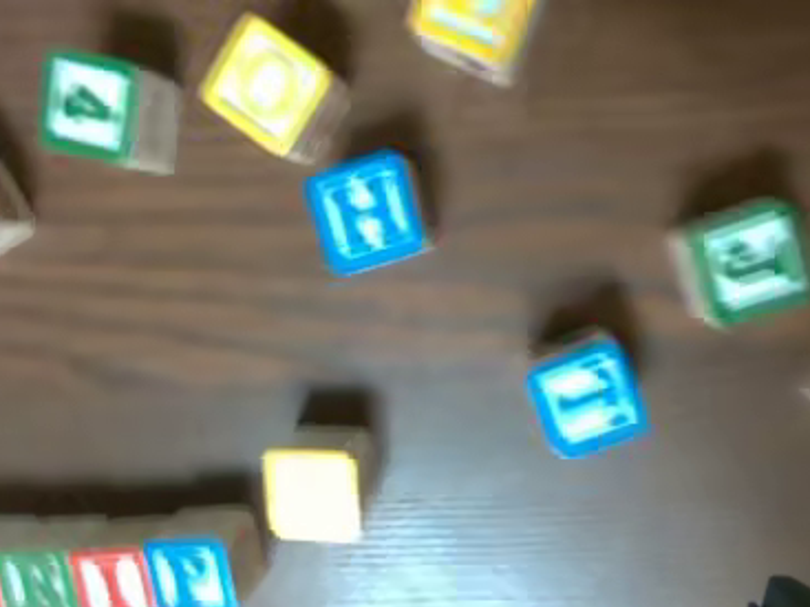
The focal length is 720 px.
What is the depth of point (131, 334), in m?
0.27
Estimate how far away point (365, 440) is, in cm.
26.1
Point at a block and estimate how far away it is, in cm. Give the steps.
Pixel: (111, 107)
Edges: (101, 159), (119, 61)
Span in pixels = sqrt((119 - 101)^2 + (159 - 61)^2) = 100 px
True span ≈ 3.0 cm
Depth = focal length * true span / span in pixels = 720 * 3.0 / 100 = 21.6 cm
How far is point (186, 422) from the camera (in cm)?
27.4
